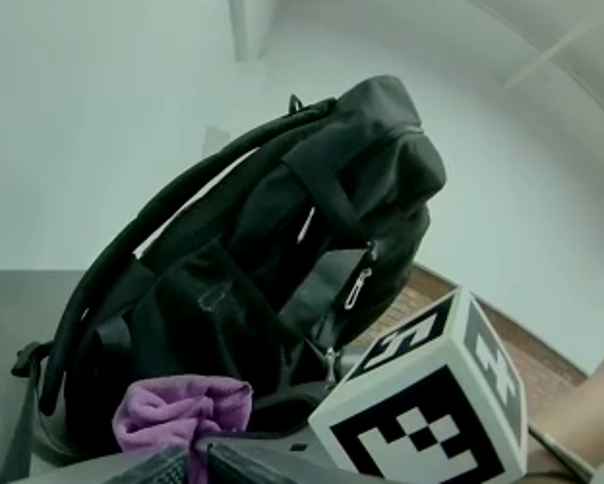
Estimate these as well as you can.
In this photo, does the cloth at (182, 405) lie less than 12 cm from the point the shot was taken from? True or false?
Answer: false
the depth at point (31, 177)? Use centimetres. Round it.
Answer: It's roughly 46 cm from the lens.
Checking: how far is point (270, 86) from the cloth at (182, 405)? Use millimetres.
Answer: 2067 mm
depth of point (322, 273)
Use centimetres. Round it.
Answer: Close to 21 cm.
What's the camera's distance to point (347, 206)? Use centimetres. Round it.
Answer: About 24 cm.
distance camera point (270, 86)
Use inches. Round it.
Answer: Around 75 in.
